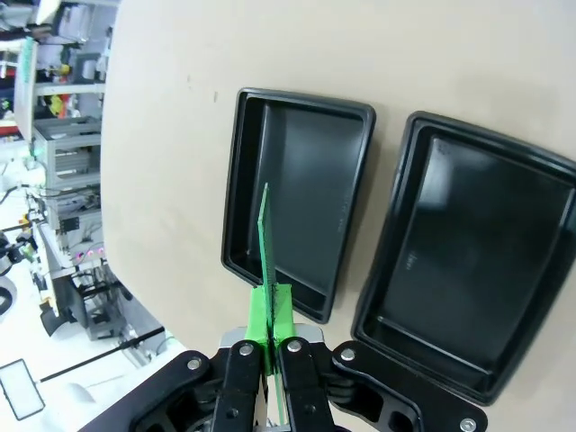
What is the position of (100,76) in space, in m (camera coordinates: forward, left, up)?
(2.137, 1.533, 1.202)

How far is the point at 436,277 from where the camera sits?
0.236 m

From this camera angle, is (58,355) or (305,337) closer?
(305,337)

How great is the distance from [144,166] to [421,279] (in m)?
0.429

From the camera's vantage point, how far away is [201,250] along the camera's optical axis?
41.8cm

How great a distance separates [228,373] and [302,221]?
221 mm

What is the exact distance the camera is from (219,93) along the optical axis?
0.344 meters

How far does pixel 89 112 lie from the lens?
8.798ft

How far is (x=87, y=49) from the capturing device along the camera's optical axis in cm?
272.4

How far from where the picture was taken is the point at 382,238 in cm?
22.8

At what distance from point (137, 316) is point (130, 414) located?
10.155ft

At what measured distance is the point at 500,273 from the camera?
0.664 feet

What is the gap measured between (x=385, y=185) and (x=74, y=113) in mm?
3836

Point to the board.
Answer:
(263, 234)

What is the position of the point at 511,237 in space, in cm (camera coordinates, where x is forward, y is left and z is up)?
(19.3, -15.7, -0.9)

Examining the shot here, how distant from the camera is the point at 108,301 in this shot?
2.994 m

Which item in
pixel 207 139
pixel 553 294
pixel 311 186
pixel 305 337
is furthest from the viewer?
pixel 207 139

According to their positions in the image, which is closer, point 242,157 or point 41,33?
point 242,157
